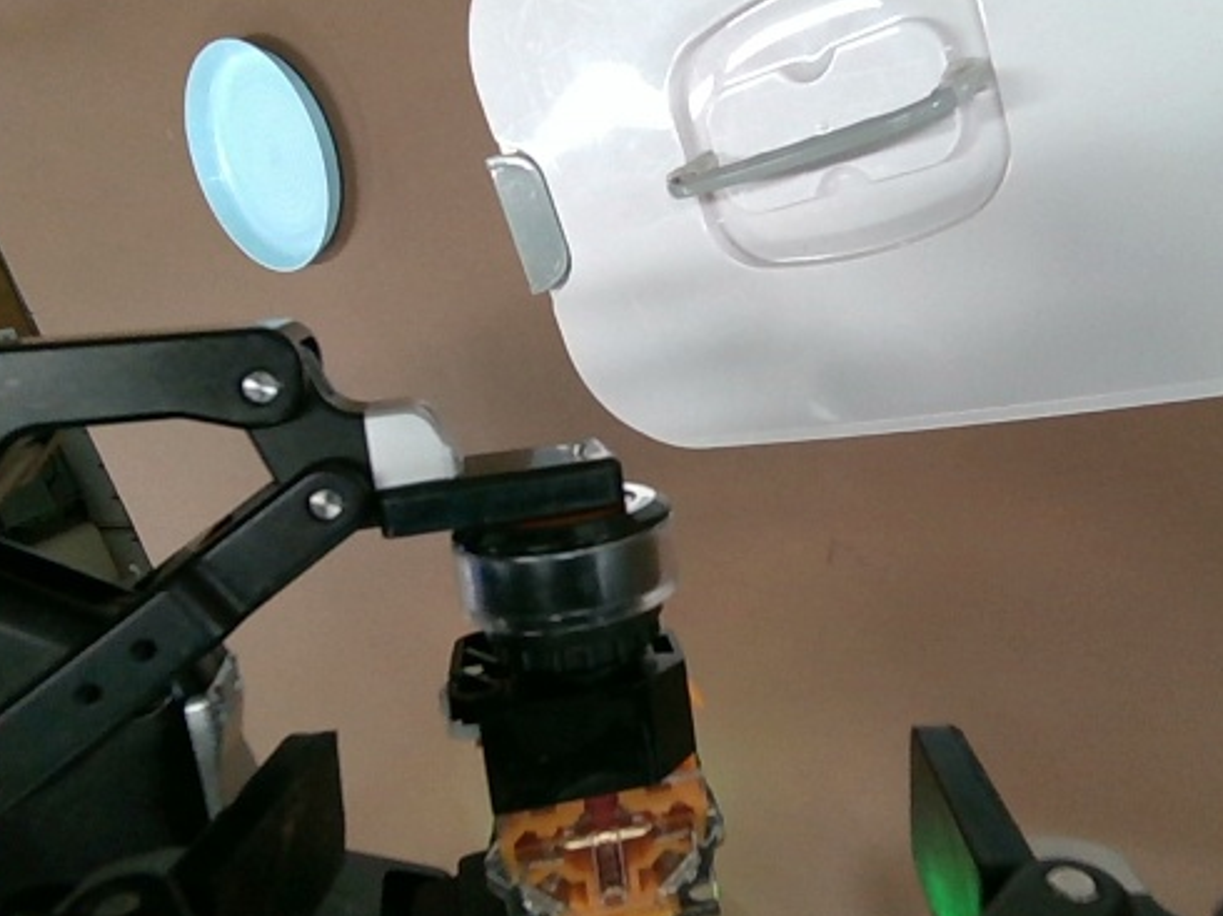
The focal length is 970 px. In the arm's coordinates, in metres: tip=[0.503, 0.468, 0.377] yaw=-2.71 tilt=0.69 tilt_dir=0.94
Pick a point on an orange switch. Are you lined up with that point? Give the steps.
Orange switch: at (597, 854)
Spot straight below the gripper: (625, 747)
Error right in the picture ≈ 0.008 m (as if seen from straight overhead; perspective puts the point's pixel left of the landing spot)
Error up in the picture ≈ -0.002 m
Picture right, in the arm's axes = (cos(yaw), sin(yaw)) = (cos(-2.71), sin(-2.71)) = (-0.908, -0.418)
Picture up, in the arm's axes = (-sin(yaw), cos(yaw)) = (0.418, -0.908)
Move = error right * picture right + error up * picture up = 0.008 * (-0.908, -0.418) + (-0.002) * (0.418, -0.908) = (-0.008, -0.002) m
New position = tip + move = (0.503, 0.468) + (-0.008, -0.002) = (0.495, 0.466) m
Length of the move = sqrt((-0.008)^2 + (-0.002)^2) = 0.008 m
Lined up (within 0.02 m)? 0.008 < 0.02, so yes
